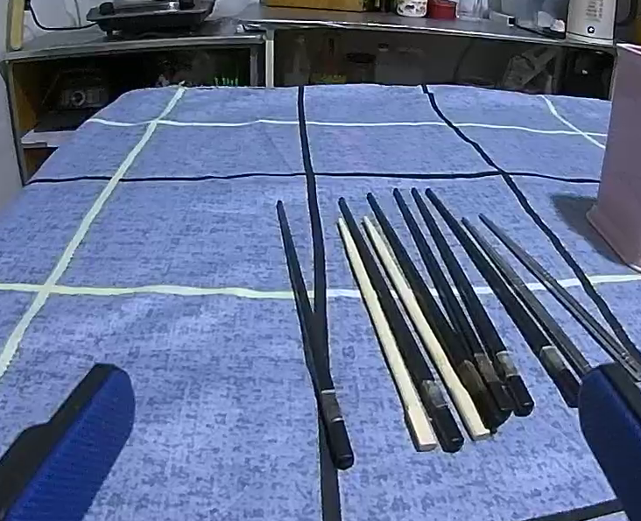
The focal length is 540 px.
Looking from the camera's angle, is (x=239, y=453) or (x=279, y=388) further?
(x=279, y=388)

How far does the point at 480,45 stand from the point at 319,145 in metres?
1.375

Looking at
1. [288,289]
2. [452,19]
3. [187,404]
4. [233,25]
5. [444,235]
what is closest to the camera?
[187,404]

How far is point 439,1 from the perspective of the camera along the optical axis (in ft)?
5.033

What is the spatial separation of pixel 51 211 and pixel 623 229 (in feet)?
1.360

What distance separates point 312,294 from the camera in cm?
29.7

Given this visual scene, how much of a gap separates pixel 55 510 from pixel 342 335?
0.663 ft

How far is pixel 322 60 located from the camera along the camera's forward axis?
1590 millimetres

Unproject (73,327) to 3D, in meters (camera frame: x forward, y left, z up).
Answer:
(0.262, 0.130, -0.037)

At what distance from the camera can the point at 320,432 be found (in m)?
0.213

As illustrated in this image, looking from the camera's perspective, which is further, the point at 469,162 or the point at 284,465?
the point at 469,162

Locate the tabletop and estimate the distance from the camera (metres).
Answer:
(151,328), 0.265 metres

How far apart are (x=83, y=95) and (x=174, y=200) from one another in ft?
3.965

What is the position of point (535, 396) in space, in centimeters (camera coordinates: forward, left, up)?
(22.9, -9.7, -6.4)

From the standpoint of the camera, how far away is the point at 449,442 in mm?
205

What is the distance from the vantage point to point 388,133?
535mm

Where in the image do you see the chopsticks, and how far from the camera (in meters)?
(432, 312), 0.281 meters

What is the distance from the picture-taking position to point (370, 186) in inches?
16.52

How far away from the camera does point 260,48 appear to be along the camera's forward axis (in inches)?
49.44
